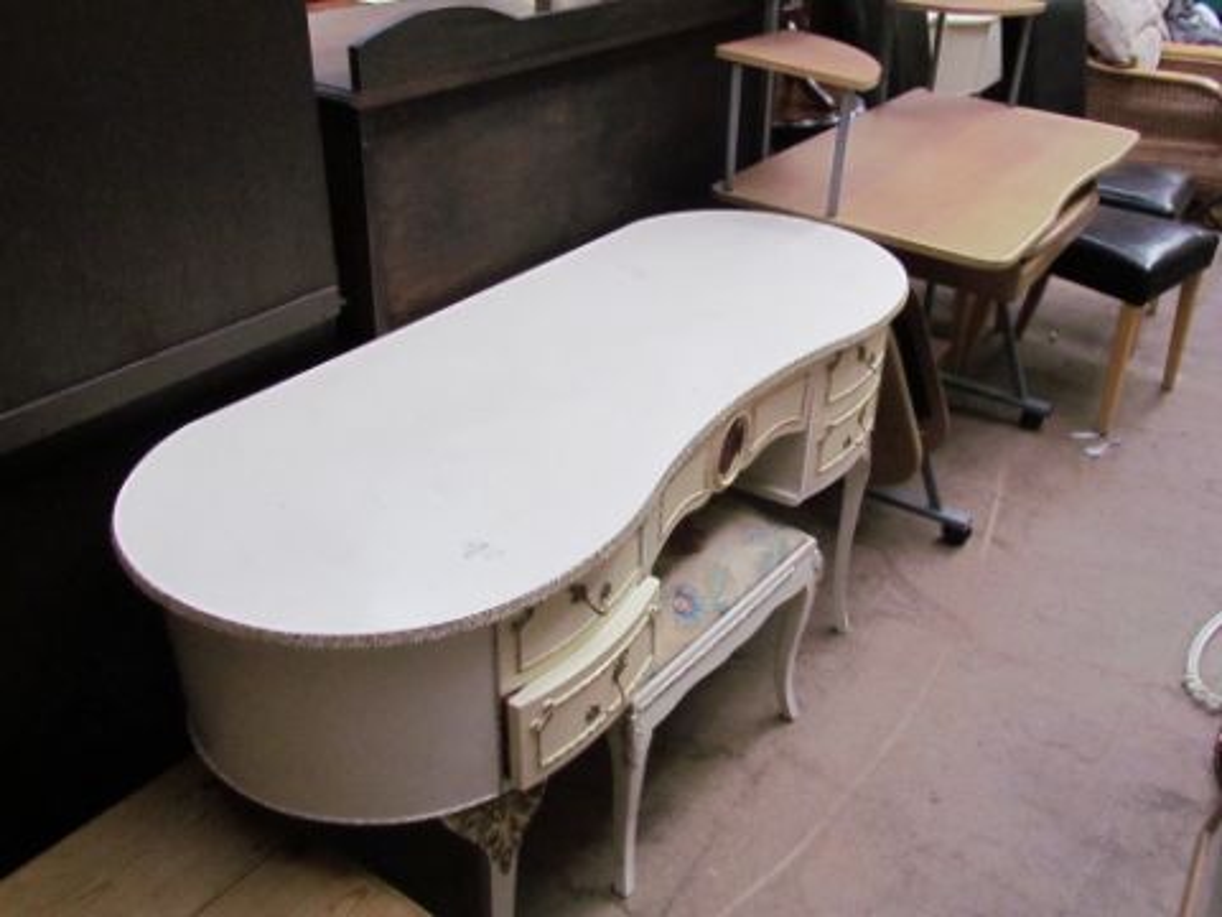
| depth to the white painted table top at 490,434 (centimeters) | 195.7 |
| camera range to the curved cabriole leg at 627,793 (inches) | 85.8 |
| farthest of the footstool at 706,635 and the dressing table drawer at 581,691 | footstool |
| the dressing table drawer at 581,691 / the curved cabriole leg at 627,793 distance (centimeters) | 31.7 |
